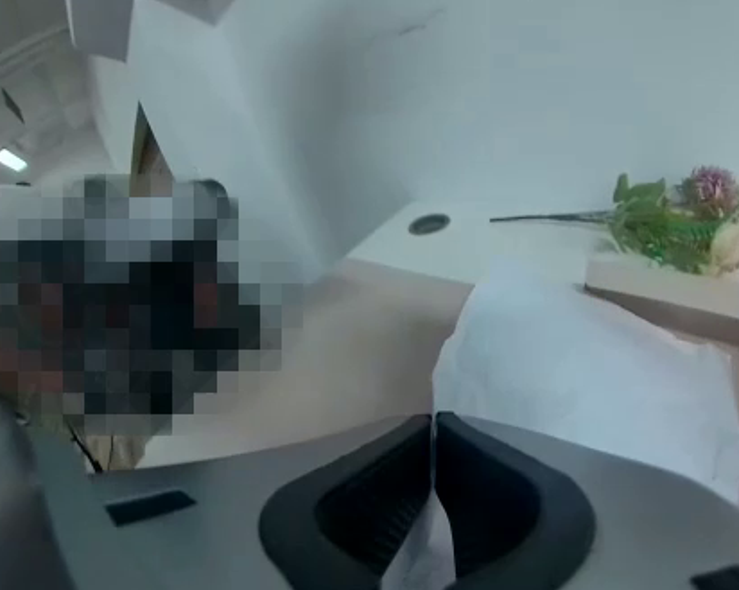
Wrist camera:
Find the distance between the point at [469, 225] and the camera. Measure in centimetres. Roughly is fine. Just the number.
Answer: 37
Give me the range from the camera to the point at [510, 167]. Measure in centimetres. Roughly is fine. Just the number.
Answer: 34
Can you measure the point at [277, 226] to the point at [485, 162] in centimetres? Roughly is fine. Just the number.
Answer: 66
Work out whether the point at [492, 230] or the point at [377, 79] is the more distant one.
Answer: point at [377, 79]
